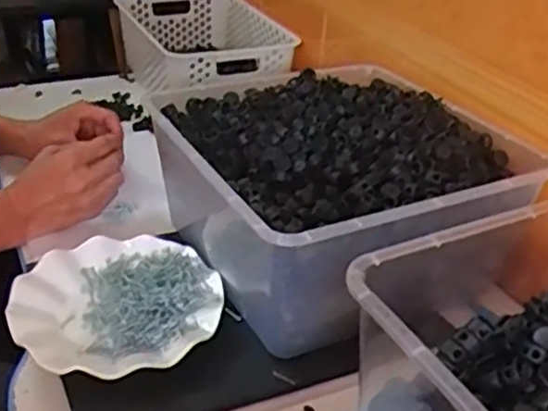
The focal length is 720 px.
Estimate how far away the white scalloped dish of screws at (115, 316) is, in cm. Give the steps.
Endpoints: (9, 329), (222, 281)
Physical size ≈ 19.3 cm
Apparent size = √((222 − 9)² + (329 − 281)²) = 218 px
Distance from the camera = focal length × physical size / apparent size = 720 × 19.3 / 218 = 63.7 cm
